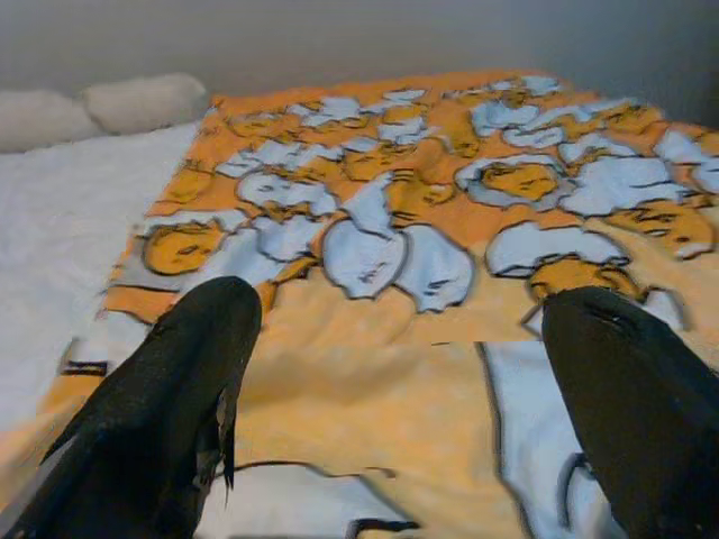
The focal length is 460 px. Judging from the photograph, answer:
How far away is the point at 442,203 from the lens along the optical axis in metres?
0.59

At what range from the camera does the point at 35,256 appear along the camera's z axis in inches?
23.80

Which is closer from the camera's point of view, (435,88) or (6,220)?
(6,220)

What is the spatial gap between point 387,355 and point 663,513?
0.907ft

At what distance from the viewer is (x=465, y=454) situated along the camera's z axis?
0.28 m

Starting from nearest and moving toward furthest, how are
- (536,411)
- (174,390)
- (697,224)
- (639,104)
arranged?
(174,390), (536,411), (697,224), (639,104)

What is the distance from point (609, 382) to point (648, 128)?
829 mm

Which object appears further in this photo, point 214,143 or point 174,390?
point 214,143

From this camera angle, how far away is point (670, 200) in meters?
0.55

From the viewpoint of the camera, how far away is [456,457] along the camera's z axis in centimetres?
28.3

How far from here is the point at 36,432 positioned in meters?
0.24

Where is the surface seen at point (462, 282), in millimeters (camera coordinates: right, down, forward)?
(97, 11, 453)

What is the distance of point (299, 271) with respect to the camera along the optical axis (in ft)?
1.56

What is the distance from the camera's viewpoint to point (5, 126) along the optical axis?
1.00 m

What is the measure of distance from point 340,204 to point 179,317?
52.9 centimetres

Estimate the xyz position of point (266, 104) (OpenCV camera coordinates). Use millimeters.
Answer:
(-231, -395, 1083)

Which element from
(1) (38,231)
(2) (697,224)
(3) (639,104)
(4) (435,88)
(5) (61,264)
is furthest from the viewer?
(4) (435,88)

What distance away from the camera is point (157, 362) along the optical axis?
66 mm

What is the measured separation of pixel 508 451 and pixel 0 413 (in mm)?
401

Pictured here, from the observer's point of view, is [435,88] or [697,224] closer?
[697,224]

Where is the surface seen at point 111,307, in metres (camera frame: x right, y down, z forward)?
(-0.260, 0.037, 0.470)

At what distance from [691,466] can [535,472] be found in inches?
9.50

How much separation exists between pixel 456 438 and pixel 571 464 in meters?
0.07
